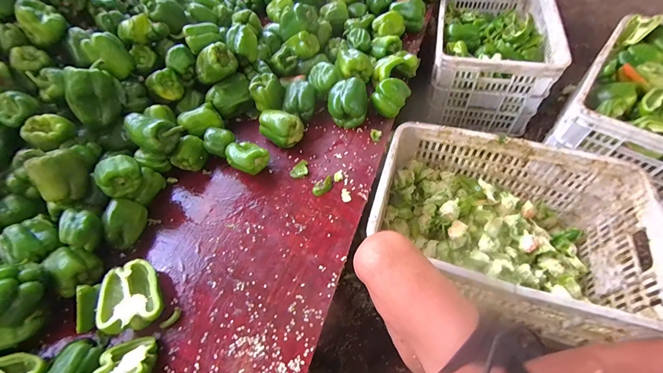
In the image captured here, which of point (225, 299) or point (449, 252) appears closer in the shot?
point (225, 299)

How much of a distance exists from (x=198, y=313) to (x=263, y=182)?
28.8 centimetres

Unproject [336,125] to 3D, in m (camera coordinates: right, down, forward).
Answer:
(0.013, -0.152, 0.767)

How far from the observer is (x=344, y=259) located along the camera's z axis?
0.576 metres

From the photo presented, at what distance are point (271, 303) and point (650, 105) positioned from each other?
3.197 ft

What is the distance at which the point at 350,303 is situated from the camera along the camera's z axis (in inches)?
31.80

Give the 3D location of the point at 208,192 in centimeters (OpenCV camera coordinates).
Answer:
(-28.1, 1.4, 69.4)

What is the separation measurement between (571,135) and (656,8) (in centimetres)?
97.9

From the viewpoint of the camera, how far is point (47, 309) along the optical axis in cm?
55.2

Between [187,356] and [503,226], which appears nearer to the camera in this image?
[187,356]

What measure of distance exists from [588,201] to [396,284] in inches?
25.17

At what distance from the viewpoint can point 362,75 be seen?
0.806 meters

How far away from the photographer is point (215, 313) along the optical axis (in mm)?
534

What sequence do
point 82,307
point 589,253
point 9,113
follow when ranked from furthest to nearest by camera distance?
point 589,253
point 9,113
point 82,307

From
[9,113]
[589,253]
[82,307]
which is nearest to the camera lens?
[82,307]

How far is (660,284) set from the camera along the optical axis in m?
0.535

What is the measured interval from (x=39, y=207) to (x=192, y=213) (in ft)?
1.092

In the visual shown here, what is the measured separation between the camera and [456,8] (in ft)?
3.809

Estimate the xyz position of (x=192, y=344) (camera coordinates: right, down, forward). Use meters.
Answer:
(-0.232, 0.264, 0.509)

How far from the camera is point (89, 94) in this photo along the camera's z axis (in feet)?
2.086

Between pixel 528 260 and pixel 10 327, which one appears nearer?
pixel 10 327

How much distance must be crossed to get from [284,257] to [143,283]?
0.819ft

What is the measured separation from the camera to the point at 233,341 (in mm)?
508
